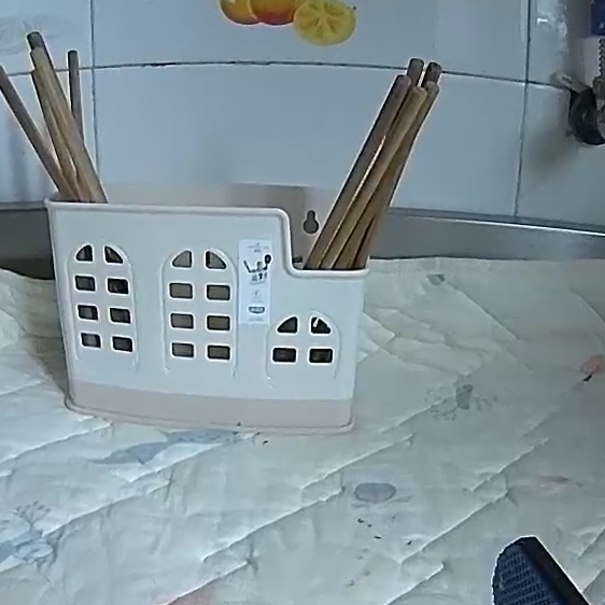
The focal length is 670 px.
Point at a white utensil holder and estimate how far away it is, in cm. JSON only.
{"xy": [184, 300], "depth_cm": 39.0}
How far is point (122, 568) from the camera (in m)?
0.30
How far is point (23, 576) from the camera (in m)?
0.30
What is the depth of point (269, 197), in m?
0.42
